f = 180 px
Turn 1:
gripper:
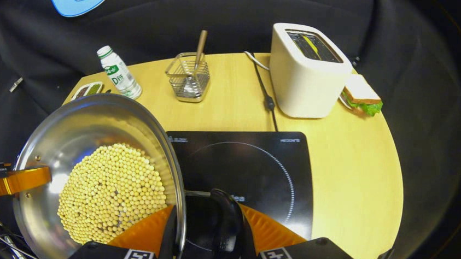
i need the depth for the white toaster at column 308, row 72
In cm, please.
26.3 cm
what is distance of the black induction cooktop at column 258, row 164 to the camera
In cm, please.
27.9 cm
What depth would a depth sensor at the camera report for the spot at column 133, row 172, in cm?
18.5 cm
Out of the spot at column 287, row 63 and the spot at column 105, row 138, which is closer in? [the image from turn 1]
The spot at column 105, row 138
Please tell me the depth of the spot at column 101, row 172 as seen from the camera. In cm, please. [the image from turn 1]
18.5 cm
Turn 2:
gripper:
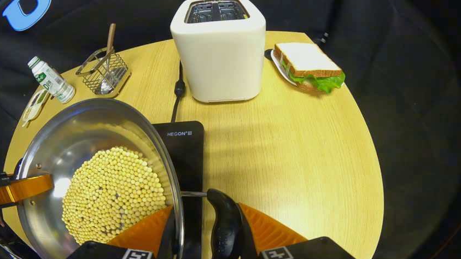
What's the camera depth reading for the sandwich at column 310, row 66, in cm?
28.4 cm
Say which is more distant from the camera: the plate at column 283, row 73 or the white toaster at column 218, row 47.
The plate
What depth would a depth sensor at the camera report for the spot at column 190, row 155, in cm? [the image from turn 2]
21.3 cm
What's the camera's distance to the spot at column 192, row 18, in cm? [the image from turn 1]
51.1 cm
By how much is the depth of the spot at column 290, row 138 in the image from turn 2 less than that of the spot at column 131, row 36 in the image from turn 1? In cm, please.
25.5 cm
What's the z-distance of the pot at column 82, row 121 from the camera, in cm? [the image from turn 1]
17.5 cm
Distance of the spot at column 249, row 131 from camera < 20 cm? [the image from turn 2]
No
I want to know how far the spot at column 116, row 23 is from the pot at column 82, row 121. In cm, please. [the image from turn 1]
59.1 cm
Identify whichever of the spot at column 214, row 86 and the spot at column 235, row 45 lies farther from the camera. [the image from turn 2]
The spot at column 214, row 86
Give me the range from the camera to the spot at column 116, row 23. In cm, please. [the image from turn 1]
45.8 cm
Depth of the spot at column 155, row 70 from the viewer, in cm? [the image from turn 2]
38.3 cm
